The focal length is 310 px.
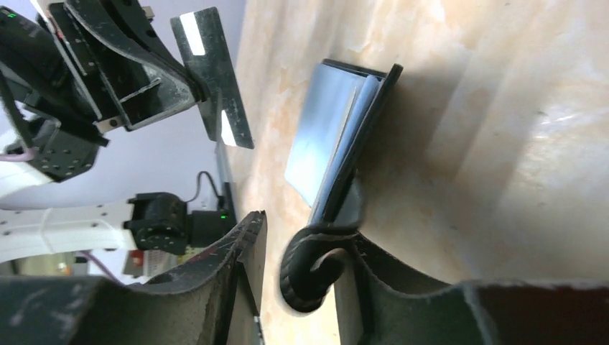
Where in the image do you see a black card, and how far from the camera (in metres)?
[213,72], 0.197 metres

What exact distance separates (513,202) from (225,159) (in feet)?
2.030

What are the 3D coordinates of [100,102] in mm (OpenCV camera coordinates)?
(-166, -59, 251)

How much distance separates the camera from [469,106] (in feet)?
0.396

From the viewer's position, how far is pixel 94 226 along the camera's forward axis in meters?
0.433

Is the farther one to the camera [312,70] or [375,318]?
[312,70]

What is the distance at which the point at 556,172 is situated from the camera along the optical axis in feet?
0.300

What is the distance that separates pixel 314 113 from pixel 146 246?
1.226 feet

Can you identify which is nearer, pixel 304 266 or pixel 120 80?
pixel 304 266

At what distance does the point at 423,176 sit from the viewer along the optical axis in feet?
0.461

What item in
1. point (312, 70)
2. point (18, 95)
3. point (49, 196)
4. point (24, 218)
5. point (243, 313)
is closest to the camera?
point (243, 313)

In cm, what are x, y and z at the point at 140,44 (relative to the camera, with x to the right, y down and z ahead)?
(-12.6, -9.9, 23.5)

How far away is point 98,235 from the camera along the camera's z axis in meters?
0.435

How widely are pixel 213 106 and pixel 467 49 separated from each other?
156mm

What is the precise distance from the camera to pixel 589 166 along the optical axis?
8.4cm

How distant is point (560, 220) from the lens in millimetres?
90

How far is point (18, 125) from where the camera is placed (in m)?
0.282

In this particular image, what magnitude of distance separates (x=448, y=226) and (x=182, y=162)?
75.6cm
